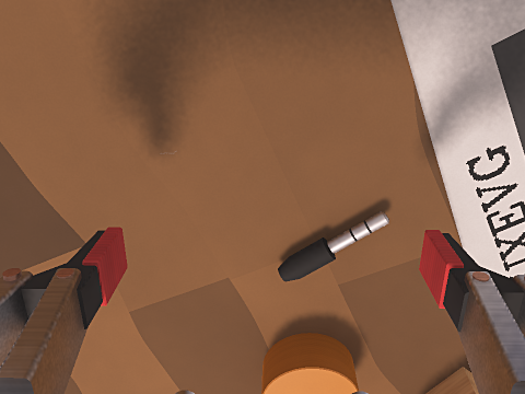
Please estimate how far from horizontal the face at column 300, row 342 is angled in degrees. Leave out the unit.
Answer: 90
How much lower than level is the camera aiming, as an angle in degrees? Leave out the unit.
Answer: 63
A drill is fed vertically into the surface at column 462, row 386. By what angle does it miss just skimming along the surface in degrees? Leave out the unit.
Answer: 0
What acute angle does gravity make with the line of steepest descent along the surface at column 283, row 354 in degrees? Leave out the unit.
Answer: 0
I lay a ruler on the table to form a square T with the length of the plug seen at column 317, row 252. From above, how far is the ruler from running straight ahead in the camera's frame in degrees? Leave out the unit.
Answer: 35
